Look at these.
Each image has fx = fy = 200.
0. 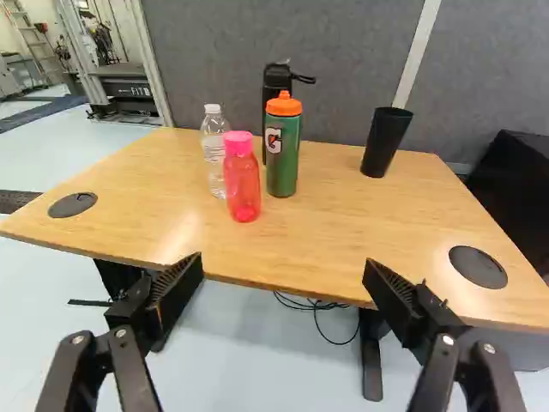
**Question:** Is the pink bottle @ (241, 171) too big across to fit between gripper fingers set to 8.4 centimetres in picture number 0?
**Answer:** nope

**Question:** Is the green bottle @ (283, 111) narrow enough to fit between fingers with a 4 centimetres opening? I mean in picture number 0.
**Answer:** nope

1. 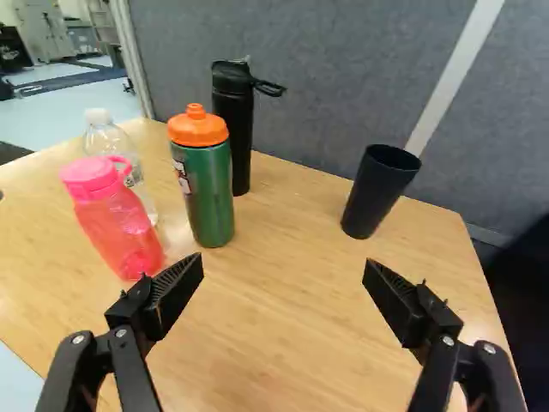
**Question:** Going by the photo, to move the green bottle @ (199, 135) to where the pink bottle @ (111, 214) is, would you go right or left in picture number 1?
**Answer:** left

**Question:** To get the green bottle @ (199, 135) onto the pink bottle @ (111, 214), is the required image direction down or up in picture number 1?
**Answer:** down

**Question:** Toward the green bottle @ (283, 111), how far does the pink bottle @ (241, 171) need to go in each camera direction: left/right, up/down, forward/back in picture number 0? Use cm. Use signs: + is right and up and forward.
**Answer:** +7.2, +11.3, +2.0

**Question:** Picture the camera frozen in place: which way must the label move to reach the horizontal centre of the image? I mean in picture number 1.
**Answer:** right

